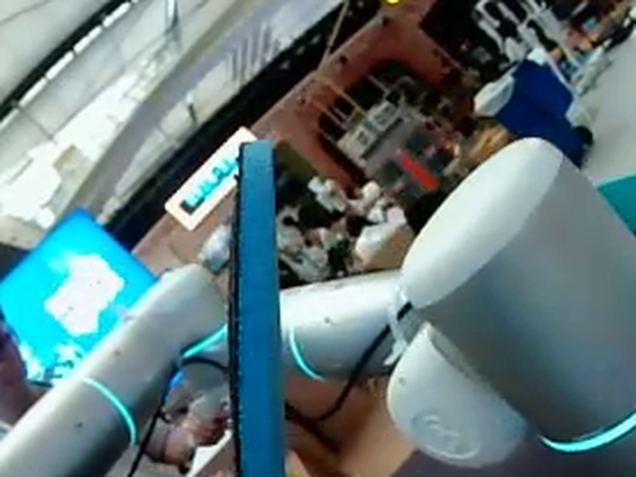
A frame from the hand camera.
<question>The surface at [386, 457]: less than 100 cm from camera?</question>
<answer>no</answer>
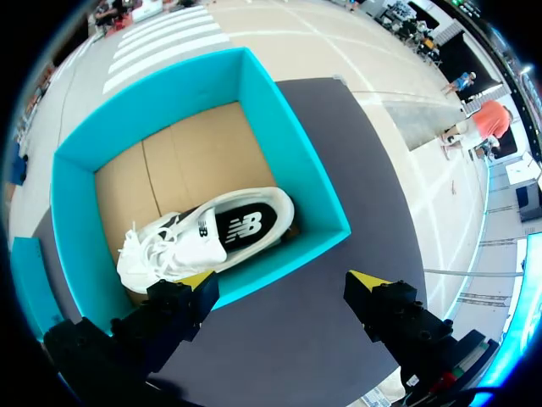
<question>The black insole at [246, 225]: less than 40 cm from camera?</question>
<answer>yes</answer>
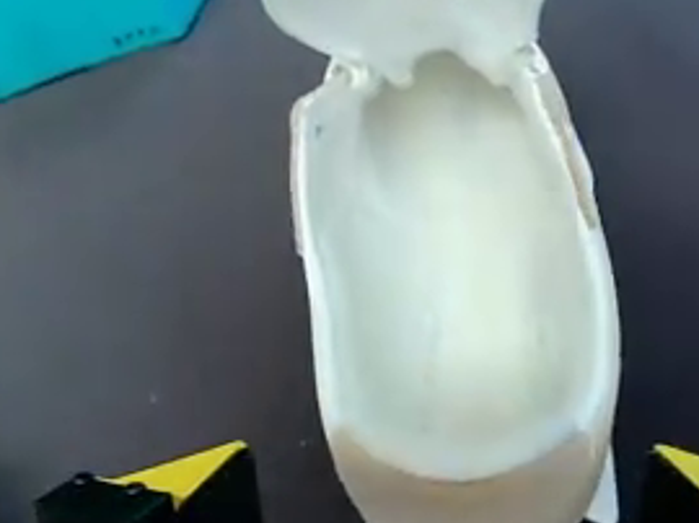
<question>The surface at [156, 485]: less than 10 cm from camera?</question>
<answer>yes</answer>
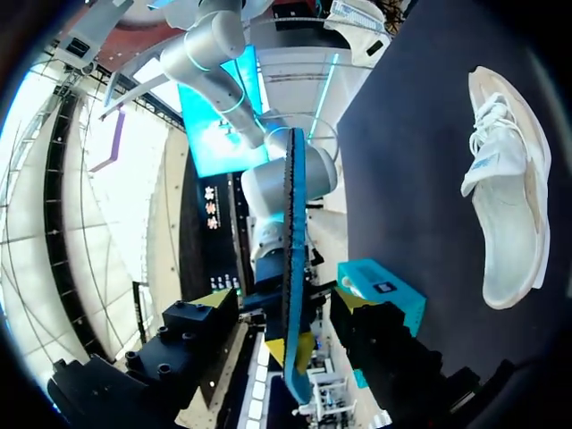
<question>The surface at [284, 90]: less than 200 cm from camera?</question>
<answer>no</answer>
